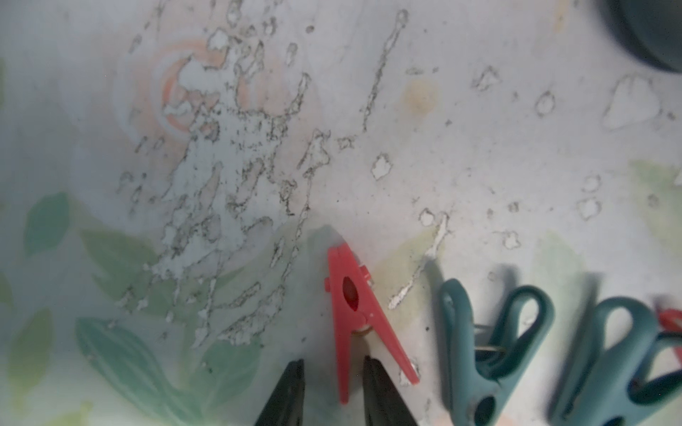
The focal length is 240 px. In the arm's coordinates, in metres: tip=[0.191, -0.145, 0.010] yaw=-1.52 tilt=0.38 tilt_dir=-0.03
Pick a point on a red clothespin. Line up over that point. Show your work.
Red clothespin: at (350, 306)
Where the gripper would land: (333, 362)
Error right in the picture ~ 0.005 m
Error up in the picture ~ 0.024 m
Picture right, in the arm's axes = (cos(yaw), sin(yaw)) = (cos(-1.52), sin(-1.52)) = (0.051, -0.999)
Picture up, in the arm's axes = (-sin(yaw), cos(yaw)) = (0.999, 0.051)
Move = error right * picture right + error up * picture up = 0.005 * (0.051, -0.999) + 0.024 * (0.999, 0.051) = (0.024, -0.004) m
Target = tip + move = (0.191, -0.145) + (0.024, -0.004) = (0.215, -0.149) m
Length of the move = sqrt(0.024**2 + (-0.004)**2) = 0.024 m
Lined up before moving (within 0.02 m)? 0.024 >= 0.02, so no
